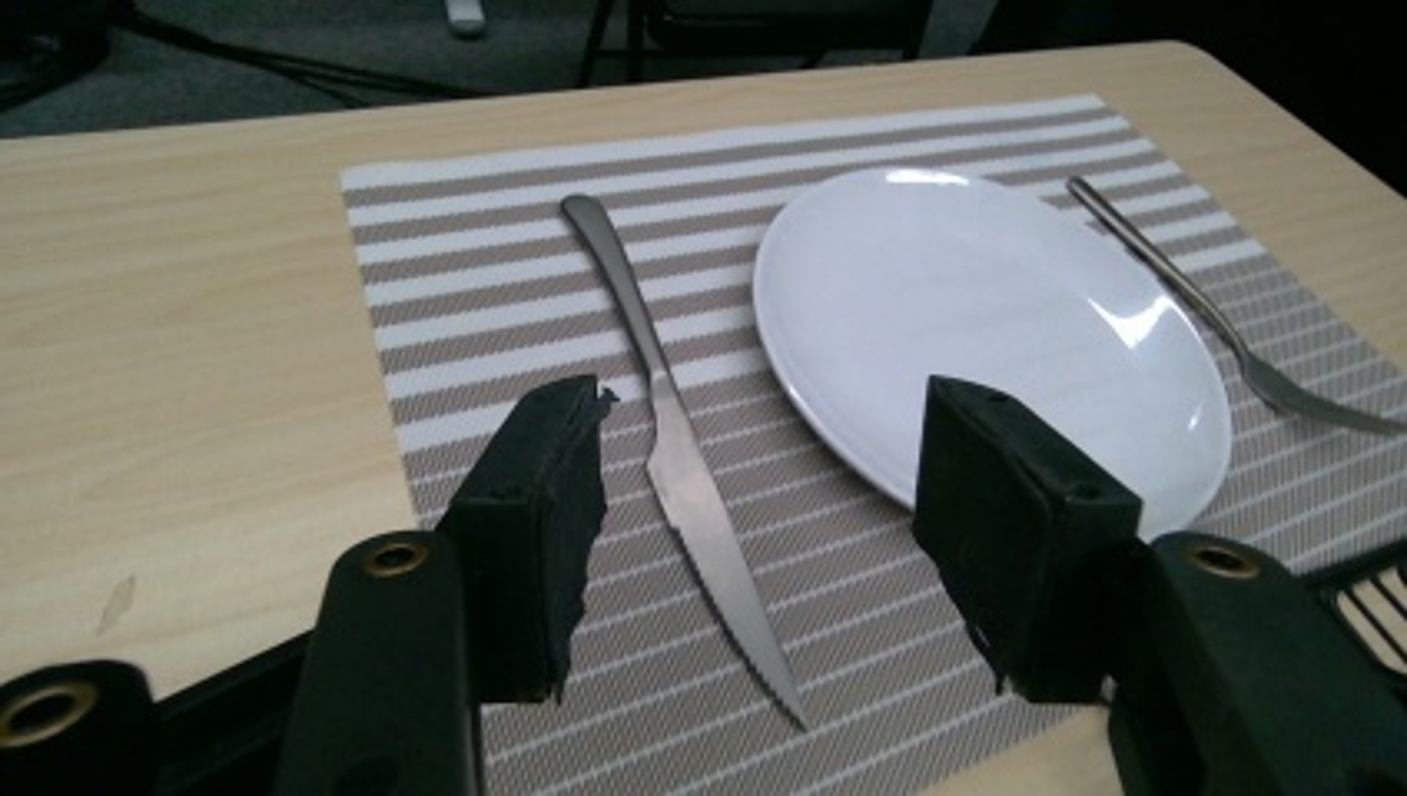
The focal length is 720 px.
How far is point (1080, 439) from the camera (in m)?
0.283
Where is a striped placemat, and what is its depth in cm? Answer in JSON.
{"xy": [486, 293], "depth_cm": 28.7}
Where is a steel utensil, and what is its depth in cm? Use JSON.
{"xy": [1282, 393], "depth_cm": 32.4}
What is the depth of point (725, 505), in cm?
24.8
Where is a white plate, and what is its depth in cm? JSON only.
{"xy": [930, 273], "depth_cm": 32.7}
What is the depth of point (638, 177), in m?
0.344
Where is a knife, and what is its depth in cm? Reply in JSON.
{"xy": [685, 489], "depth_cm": 24.9}
